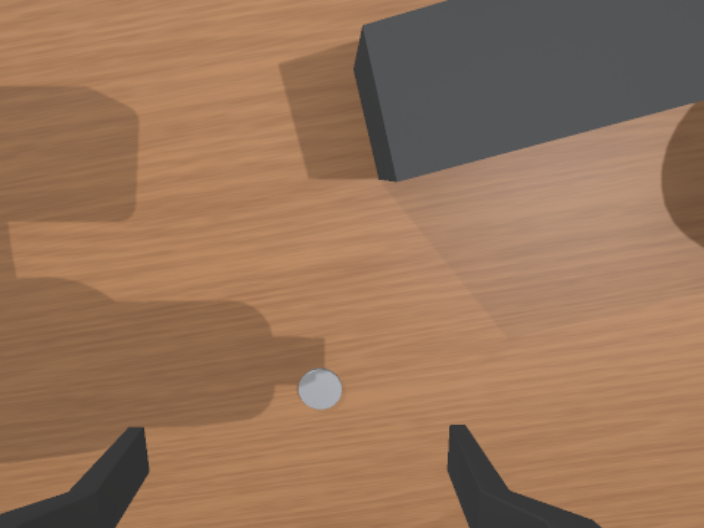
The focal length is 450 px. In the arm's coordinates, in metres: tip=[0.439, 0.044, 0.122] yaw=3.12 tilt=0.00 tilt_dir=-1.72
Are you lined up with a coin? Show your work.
Coin: pixel (320, 388)
Where the gripper would land: (309, 347)
Error right in the image: about 0.003 m
Error up in the image: about -0.017 m
Image right, in the arm's axes = (cos(yaw), sin(yaw)) = (cos(3.12), sin(3.12)) = (-1.000, 0.022)
Image up, in the arm's axes = (-sin(yaw), cos(yaw)) = (-0.022, -1.000)
Move = error right * image right + error up * image up = 0.003 * (-1.000, 0.022) + (-0.017) * (-0.022, -1.000) = (-0.003, 0.017) m
New position = tip + move = (0.439, 0.044) + (-0.003, 0.017) = (0.436, 0.061) m
Length of the move = sqrt((-0.003)^2 + 0.017^2) = 0.017 m
Lined up (within 0.02 m)? 0.017 < 0.02, so yes
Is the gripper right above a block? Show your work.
Block: pixel (519, 75)
Where the gripper would land: (309, 347)
Error right in the image: about 0.058 m
Error up in the image: about 0.093 m
Image right, in the arm's axes = (cos(yaw), sin(yaw)) = (cos(3.12), sin(3.12)) = (-1.000, 0.022)
Image up, in the arm's axes = (-sin(yaw), cos(yaw)) = (-0.022, -1.000)
Move = error right * image right + error up * image up = 0.058 * (-1.000, 0.022) + 0.093 * (-0.022, -1.000) = (-0.060, -0.092) m
New position = tip + move = (0.439, 0.044) + (-0.060, -0.092) = (0.379, -0.048) m
Length of the move = sqrt((-0.060)^2 + (-0.092)^2) = 0.110 m
Lined up (within 0.02 m)? 0.110 >= 0.02, so no
